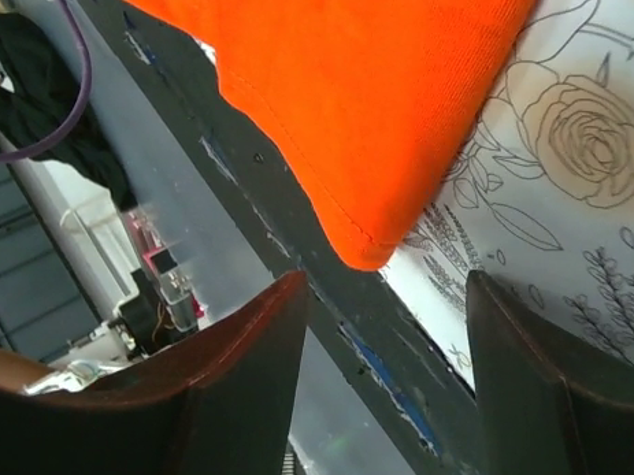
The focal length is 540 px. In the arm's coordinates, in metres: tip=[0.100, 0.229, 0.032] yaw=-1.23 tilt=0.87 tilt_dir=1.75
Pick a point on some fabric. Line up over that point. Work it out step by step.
Fabric: at (360, 6)
Going straight down, the gripper lands at: (444, 245)
Gap right in the picture ≈ -0.018 m
Gap up in the picture ≈ 0.070 m
Picture right, in the arm's axes = (cos(yaw), sin(yaw)) = (cos(-1.23), sin(-1.23)) = (0.334, -0.942)
Picture up, in the arm's axes = (-sin(yaw), cos(yaw)) = (0.942, 0.334)
Move = gap right × picture right + gap up × picture up = -0.018 × (0.334, -0.942) + 0.070 × (0.942, 0.334) = (0.060, 0.040) m
Target = tip + move = (0.100, 0.229) + (0.060, 0.040) = (0.160, 0.269) m
Distance to move = √(0.060² + 0.040²) = 0.072 m
Lined up already (within 0.02 m)? 0.072 ≥ 0.02, so no
